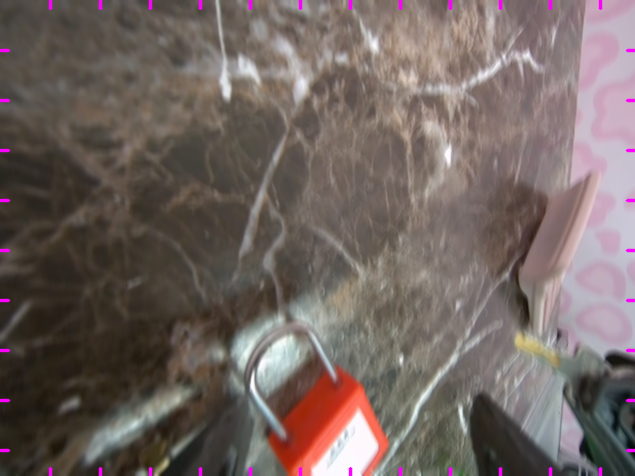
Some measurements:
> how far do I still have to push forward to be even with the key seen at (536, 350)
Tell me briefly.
About 2.7 cm, forward only.
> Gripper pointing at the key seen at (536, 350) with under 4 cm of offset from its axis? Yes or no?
no
